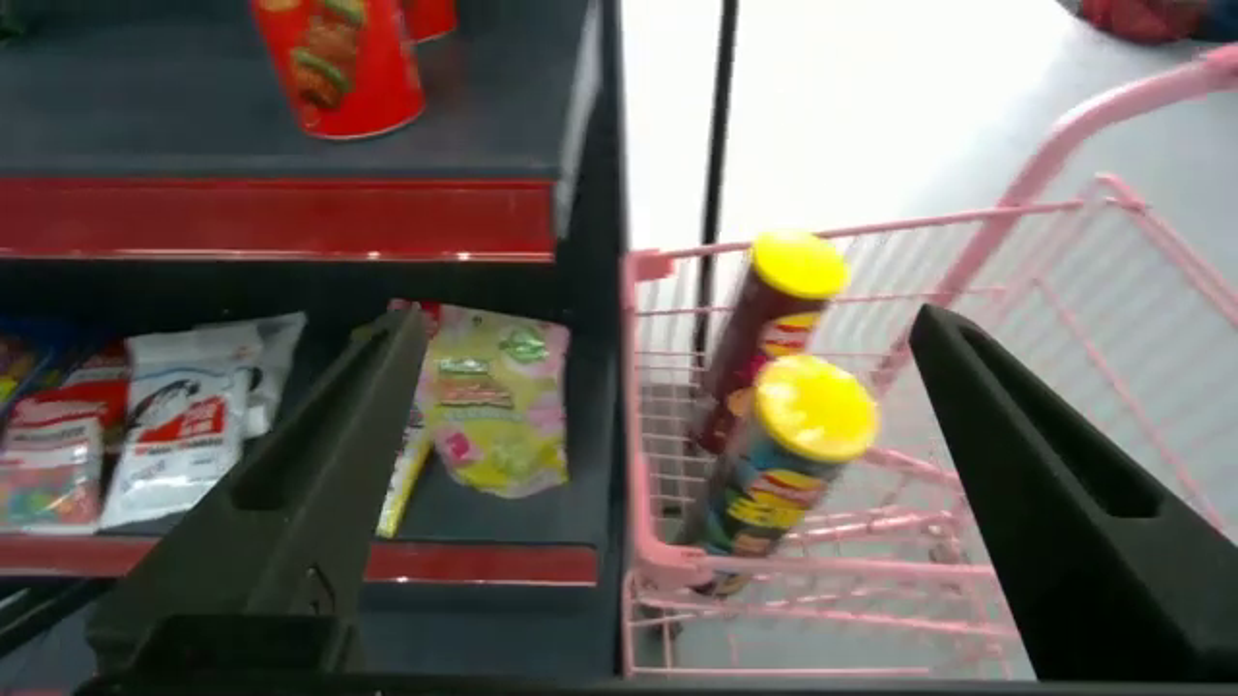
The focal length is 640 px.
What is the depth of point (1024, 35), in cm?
267.5
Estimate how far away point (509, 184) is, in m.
0.308
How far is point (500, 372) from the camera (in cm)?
56.9
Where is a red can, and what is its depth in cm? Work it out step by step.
Position in the image: (337, 39)
Edge pixels: (281, 77), (406, 41)
Size in the image = √((406 − 281)² + (77 − 41)²) = 130 px
Physical size ≈ 6.2 cm
Distance from the camera = focal length × physical size / size in the image = 640 × 6.2 / 130 = 30.5 cm
